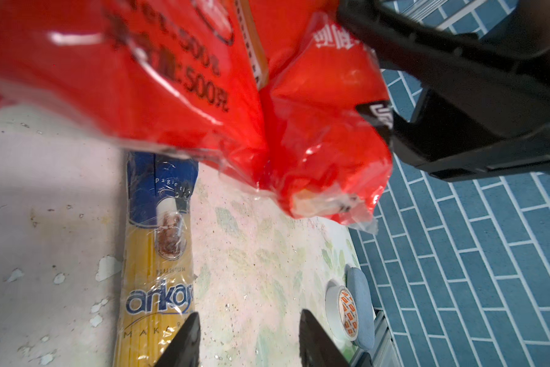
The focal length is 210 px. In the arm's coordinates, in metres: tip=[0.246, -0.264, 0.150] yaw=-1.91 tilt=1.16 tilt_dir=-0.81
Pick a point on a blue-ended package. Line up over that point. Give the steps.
Blue-ended package: at (156, 242)
Spot straight below the gripper: (147, 314)
Offset right in the picture ≈ -0.006 m (as if seen from straight overhead; perspective puts the point's pixel right of the landing spot)
Offset up in the picture ≈ 0.053 m
Picture right, in the arm's axes = (cos(yaw), sin(yaw)) = (cos(-1.91), sin(-1.91)) = (-0.333, -0.943)
Picture up, in the arm's axes = (-sin(yaw), cos(yaw)) = (0.943, -0.333)
Move = offset right · picture right + offset up · picture up = -0.006 · (-0.333, -0.943) + 0.053 · (0.943, -0.333) = (0.052, -0.012) m
New position = tip + move = (0.246, -0.264) + (0.052, -0.012) = (0.298, -0.276) m
Distance to move = √(0.052² + (-0.012)²) = 0.053 m
Lined up to begin with (within 0.02 m)? 0.053 ≥ 0.02, so no
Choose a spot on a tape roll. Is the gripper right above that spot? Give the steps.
Tape roll: at (342, 313)
Spot straight below the gripper: (147, 314)
Offset right in the picture ≈ 0.383 m
Offset up in the picture ≈ -0.001 m
Picture right, in the arm's axes = (cos(yaw), sin(yaw)) = (cos(-1.91), sin(-1.91)) = (-0.333, -0.943)
Picture up, in the arm's axes = (-sin(yaw), cos(yaw)) = (0.943, -0.333)
Move = offset right · picture right + offset up · picture up = 0.383 · (-0.333, -0.943) + (-0.001) · (0.943, -0.333) = (-0.128, -0.361) m
New position = tip + move = (0.246, -0.264) + (-0.128, -0.361) = (0.118, -0.625) m
Distance to move = √((-0.128)² + (-0.361)²) = 0.383 m
Lined up (within 0.02 m)? 0.383 ≥ 0.02, so no
